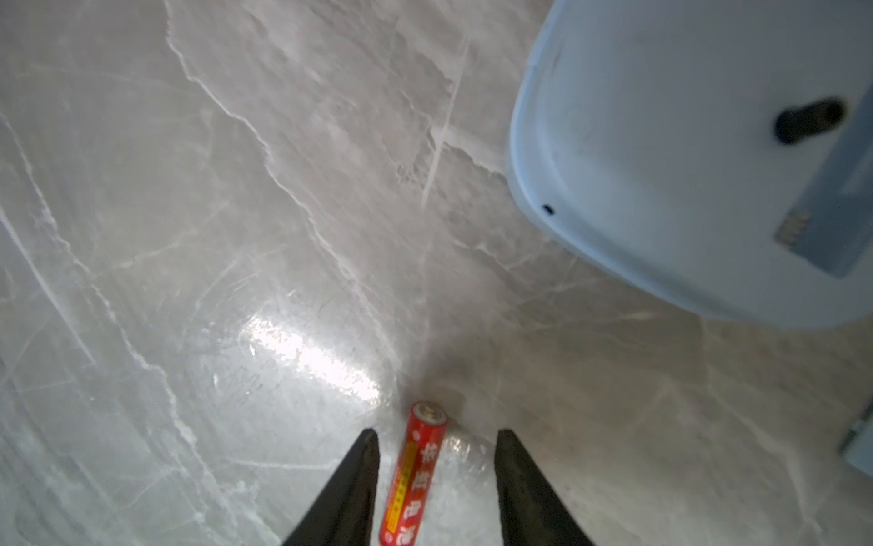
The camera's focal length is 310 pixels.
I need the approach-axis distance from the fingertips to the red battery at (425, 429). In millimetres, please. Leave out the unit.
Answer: 5
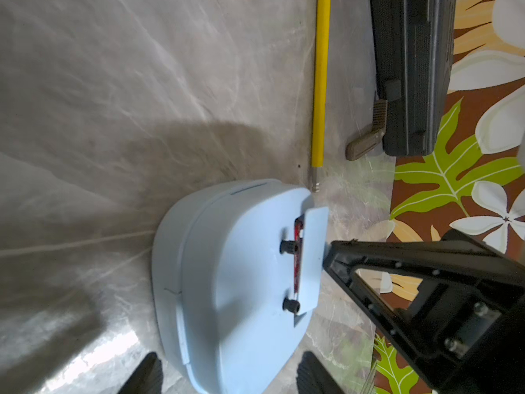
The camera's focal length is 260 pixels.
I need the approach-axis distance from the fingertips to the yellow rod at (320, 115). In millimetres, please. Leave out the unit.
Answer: 162
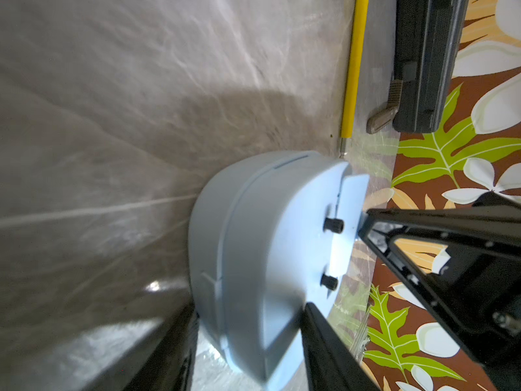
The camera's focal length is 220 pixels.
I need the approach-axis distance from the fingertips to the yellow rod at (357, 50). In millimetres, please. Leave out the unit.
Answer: 147
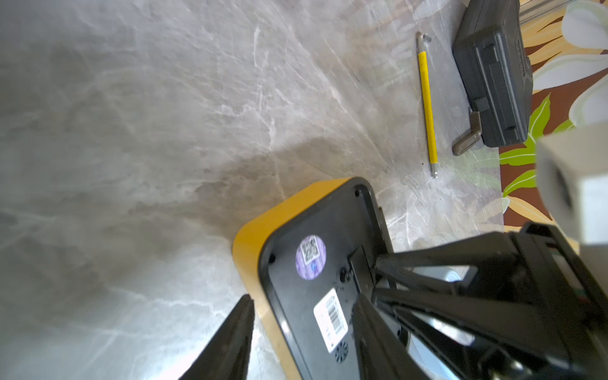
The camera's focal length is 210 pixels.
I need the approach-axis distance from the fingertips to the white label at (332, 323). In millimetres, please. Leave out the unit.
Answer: 19
